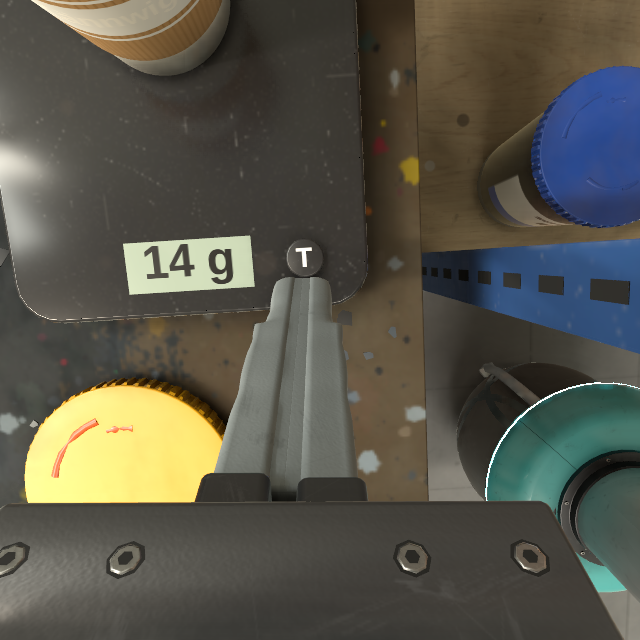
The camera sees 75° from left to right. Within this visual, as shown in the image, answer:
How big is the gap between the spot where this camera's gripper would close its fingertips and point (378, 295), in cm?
6.3

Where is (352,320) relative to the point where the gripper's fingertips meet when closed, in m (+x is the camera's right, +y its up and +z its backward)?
(0.024, -0.010, -0.052)

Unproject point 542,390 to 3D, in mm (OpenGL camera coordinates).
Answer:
(416, -132, -778)

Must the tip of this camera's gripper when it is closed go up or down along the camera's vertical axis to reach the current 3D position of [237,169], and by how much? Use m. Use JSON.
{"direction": "up", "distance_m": 0.060}

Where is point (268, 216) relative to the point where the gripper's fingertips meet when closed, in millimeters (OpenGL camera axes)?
(-17, 39, -27)

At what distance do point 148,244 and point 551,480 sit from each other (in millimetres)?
689

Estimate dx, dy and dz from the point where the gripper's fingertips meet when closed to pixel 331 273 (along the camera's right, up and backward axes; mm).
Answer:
(12, 13, -31)

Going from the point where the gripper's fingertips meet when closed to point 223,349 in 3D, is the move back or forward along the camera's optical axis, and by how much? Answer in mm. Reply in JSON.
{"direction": "forward", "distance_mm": 54}

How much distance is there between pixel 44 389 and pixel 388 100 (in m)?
0.234

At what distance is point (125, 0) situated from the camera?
0.121 m

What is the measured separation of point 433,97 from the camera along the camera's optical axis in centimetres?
44.4

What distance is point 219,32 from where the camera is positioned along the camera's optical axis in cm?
17.6

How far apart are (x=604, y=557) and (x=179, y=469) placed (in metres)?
0.639

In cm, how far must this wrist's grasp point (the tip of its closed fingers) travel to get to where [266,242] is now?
4.3

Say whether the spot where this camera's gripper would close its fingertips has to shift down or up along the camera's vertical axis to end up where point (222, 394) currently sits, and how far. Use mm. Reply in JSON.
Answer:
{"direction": "down", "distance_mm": 50}

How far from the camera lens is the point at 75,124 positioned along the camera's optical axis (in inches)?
7.42

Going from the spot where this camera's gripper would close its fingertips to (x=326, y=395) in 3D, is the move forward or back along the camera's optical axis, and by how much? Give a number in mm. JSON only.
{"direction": "back", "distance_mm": 69}

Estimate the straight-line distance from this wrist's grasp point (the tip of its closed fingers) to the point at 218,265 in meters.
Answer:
0.053

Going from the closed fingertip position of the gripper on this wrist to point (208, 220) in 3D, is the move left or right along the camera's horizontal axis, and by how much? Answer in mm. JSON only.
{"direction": "left", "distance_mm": 45}

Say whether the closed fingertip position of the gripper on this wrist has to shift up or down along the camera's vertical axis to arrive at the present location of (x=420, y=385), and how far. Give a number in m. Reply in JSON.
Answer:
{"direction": "down", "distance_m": 0.045}
